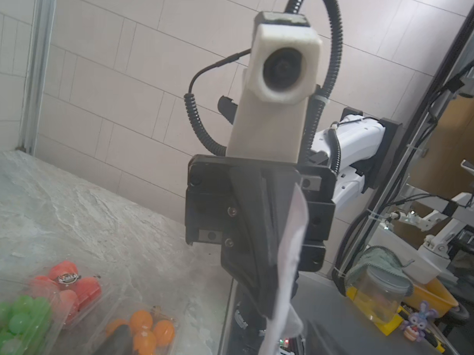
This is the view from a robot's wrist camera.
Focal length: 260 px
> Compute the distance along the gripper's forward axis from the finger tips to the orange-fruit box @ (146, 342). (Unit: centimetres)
15 cm.
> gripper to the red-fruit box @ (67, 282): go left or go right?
Left.
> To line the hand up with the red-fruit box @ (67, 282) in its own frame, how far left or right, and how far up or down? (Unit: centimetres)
Left 21 cm / down 19 cm.
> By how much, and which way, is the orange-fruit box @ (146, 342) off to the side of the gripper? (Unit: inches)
Left 4 in.
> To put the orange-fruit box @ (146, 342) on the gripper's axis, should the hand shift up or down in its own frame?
Down.
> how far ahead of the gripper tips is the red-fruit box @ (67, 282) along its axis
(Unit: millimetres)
200 mm.
